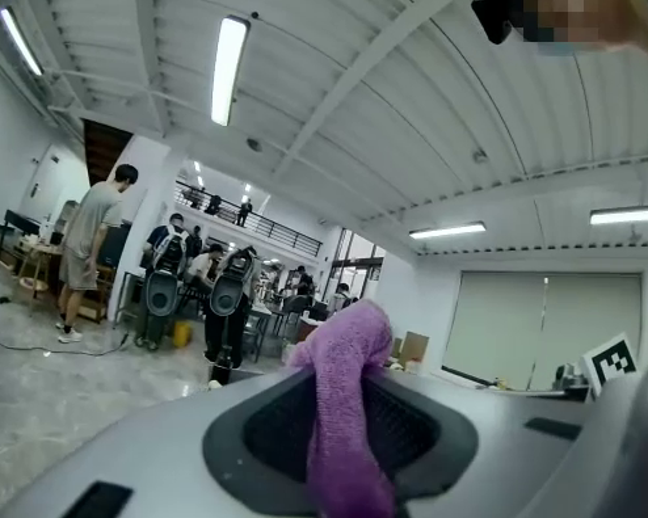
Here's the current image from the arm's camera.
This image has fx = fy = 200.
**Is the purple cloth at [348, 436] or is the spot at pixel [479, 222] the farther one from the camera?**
the spot at pixel [479, 222]

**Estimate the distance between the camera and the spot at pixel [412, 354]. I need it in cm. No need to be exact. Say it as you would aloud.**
three hundred seventy-three centimetres

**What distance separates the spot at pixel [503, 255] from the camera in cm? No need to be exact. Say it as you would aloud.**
three hundred centimetres

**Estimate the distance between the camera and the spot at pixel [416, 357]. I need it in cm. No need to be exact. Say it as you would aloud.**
three hundred sixty-four centimetres

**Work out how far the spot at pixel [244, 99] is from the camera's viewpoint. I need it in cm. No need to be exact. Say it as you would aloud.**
one hundred seventy-five centimetres

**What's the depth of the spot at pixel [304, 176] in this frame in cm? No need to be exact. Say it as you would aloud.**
two hundred ninety-eight centimetres

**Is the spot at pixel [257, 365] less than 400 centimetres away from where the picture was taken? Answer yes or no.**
yes

